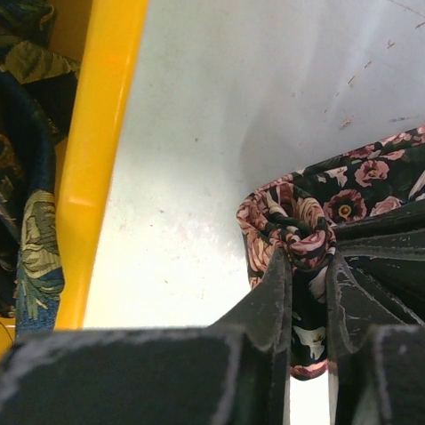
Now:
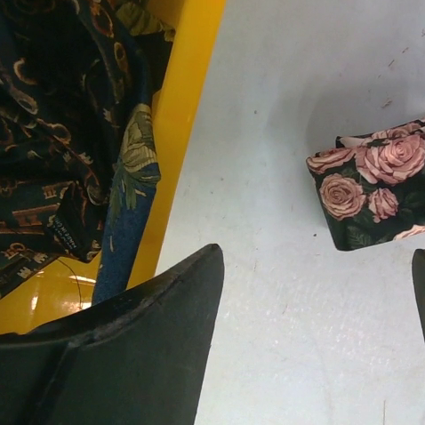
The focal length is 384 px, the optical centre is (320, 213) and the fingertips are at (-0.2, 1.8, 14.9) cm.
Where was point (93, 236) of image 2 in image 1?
[10, 303]
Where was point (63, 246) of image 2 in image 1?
out of view
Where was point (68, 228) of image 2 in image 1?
out of view
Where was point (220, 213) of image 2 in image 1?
[162, 245]
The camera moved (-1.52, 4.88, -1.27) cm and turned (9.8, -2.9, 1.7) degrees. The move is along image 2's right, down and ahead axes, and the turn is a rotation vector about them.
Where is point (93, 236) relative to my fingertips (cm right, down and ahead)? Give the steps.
Same point in image 1: (10, 303)
Lens distortion: small
With the camera's turn undone = (10, 303) rotated by (-9.8, 2.9, -1.7) degrees = (28, 380)
Parallax in y = 380 - 236 = 144 px
Pixels from centre = 380 - 213 = 167 px
Depth = (focal length * move down - pixels from centre * move ahead) / parallax = (384 * 4.88 - 167 * (-1.27)) / 144 = (1873.92 - (-212.09)) / 144 = 2086.01 / 144 = 14.5 cm
Right of the camera = (x - centre x) * depth / focal length = (93 - 320) * 14.5 / 384 = -8.6 cm
Down from the camera = (y - centre y) * depth / focal length = (236 - 213) * 14.5 / 384 = 0.9 cm
From the fingertips = (right, down, depth) - fingertips = (-8.6, 0.9, 14.5) - (-0.2, 1.8, 14.9) = (-8.4, -0.9, -0.4) cm
Between the fingers? no
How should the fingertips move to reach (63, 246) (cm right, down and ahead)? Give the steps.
Same point in image 1: out of view, so can't triangulate
Depth by eye ≈ 15.2 cm
Right of the camera = (x - centre x) * depth / focal length = (63 - 320) * 15.2 / 384 = -10.2 cm
Down from the camera = (y - centre y) * depth / focal length = (246 - 213) * 15.2 / 384 = 1.3 cm
From the fingertips = (right, down, depth) - fingertips = (-10.2, 1.3, 15.2) - (-0.2, 1.8, 14.9) = (-10.0, -0.5, 0.3) cm
Between the fingers? no
